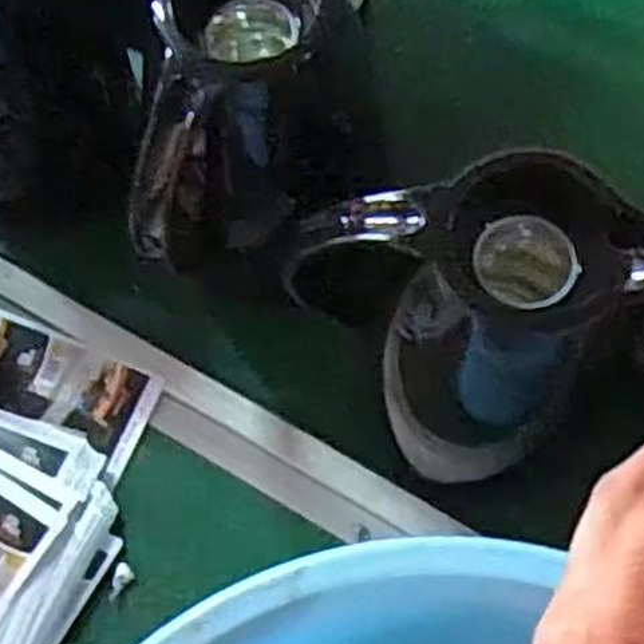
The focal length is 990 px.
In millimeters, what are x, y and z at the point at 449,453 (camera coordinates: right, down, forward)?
(62, 65, 488)

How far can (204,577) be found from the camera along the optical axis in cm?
53.8

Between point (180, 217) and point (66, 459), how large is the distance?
0.148 metres

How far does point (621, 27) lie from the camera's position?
0.678 m

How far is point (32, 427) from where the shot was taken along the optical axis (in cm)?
54.7

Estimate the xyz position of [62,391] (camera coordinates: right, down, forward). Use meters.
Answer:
(-0.149, 0.040, 0.568)

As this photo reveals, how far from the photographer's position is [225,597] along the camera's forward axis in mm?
386

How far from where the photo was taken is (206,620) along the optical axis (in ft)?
1.250

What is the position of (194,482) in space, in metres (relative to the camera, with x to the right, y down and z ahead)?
(-0.071, 0.090, 0.551)

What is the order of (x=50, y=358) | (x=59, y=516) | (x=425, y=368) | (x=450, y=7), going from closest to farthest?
1. (x=425, y=368)
2. (x=59, y=516)
3. (x=50, y=358)
4. (x=450, y=7)

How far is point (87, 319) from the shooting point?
58.4cm

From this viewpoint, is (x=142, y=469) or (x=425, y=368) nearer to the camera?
(x=425, y=368)

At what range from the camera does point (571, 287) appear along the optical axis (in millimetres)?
390

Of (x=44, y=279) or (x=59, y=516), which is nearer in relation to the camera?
(x=59, y=516)

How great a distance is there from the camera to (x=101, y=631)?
1.707ft

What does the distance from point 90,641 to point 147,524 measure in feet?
0.223

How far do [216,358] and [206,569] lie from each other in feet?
0.387

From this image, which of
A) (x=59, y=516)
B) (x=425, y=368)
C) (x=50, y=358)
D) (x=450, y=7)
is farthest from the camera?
(x=450, y=7)

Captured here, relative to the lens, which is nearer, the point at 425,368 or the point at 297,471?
the point at 425,368

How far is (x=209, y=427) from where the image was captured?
560mm

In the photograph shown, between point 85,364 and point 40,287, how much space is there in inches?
2.25

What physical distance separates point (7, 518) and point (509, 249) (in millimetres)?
300

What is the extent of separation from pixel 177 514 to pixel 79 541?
0.179 feet
